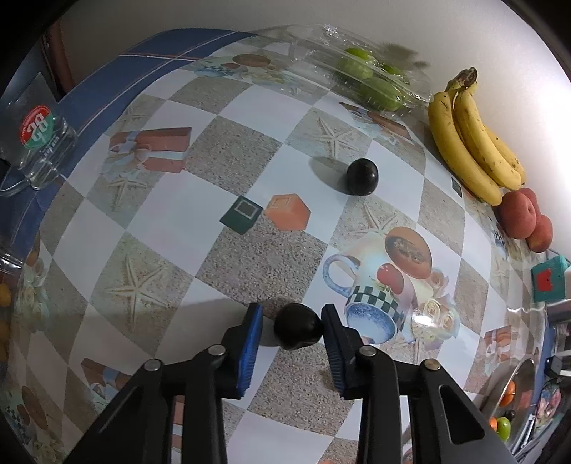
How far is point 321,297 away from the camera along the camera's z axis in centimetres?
13.8

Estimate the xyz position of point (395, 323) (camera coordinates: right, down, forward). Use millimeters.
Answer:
(78, 53, 142)

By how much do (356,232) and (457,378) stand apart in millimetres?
179

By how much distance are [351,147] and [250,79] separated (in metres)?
0.139

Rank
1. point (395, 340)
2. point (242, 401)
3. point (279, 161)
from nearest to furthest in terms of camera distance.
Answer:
1. point (242, 401)
2. point (395, 340)
3. point (279, 161)

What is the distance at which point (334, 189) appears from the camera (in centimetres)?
16.2

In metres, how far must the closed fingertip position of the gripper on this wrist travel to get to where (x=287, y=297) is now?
0.008

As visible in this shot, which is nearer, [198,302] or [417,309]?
[198,302]

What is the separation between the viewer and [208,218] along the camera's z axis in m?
0.139

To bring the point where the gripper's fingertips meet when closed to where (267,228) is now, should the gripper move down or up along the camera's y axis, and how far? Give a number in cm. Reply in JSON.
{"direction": "up", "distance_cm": 5.0}

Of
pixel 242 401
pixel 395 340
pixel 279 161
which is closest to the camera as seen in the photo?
pixel 242 401

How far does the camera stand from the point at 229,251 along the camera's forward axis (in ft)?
0.444

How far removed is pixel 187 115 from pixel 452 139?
28.7 cm

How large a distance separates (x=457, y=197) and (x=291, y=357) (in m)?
0.240

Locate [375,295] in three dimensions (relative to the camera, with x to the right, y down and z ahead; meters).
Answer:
(0.061, 0.031, 0.144)

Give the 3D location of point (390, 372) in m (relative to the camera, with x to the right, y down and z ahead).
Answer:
(0.035, 0.042, 0.061)

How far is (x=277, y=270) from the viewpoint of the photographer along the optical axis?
0.138 metres

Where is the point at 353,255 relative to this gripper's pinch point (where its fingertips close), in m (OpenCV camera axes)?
(0.045, -0.032, 0.019)

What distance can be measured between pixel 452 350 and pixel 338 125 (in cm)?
23.8

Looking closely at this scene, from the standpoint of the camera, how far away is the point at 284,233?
0.145 m

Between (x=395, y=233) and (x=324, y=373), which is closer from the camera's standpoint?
(x=324, y=373)

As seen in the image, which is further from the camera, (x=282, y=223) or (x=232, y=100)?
(x=232, y=100)

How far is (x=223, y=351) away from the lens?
72 mm

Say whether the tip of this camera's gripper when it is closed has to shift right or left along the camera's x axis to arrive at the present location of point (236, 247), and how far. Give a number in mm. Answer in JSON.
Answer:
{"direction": "left", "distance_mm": 34}

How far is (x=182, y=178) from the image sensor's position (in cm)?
14.2

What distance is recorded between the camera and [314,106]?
0.608ft

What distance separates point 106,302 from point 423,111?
437 mm
